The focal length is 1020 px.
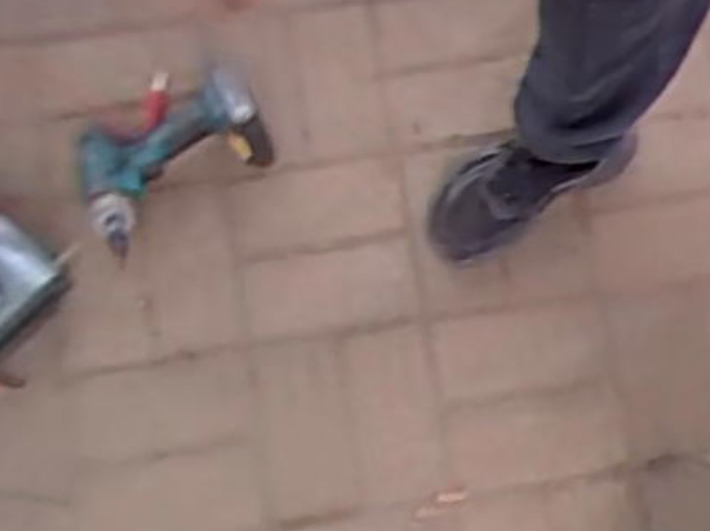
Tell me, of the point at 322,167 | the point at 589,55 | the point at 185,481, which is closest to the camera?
the point at 589,55

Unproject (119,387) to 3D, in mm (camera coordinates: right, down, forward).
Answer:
(-231, 121, 1026)

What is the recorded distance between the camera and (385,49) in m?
1.195

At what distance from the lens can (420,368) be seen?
108.6 centimetres

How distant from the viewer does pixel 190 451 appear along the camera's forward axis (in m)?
1.036

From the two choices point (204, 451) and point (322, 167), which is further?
point (322, 167)

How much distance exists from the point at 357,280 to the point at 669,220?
0.355 metres

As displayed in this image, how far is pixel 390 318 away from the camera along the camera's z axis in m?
1.099

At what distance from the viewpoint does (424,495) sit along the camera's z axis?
1.057m

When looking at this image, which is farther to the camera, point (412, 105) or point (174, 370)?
point (412, 105)

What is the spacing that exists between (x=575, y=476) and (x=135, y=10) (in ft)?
2.381

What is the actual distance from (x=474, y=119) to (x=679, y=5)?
0.365 metres

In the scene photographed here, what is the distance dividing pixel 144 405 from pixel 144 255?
0.151 m

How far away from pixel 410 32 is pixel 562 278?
13.52 inches

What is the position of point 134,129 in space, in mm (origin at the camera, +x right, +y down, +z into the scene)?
(-234, -145, 1131)

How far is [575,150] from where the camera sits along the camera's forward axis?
3.382 ft

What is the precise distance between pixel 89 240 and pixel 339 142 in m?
0.287

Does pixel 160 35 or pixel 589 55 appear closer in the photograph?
pixel 589 55

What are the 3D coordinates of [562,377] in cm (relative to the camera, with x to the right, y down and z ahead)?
(22.0, 11.8, 106.3)

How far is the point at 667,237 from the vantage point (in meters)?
1.115

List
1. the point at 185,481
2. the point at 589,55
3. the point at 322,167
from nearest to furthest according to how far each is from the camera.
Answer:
the point at 589,55 → the point at 185,481 → the point at 322,167

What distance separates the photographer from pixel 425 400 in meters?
1.081

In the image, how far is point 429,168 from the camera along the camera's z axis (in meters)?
1.157
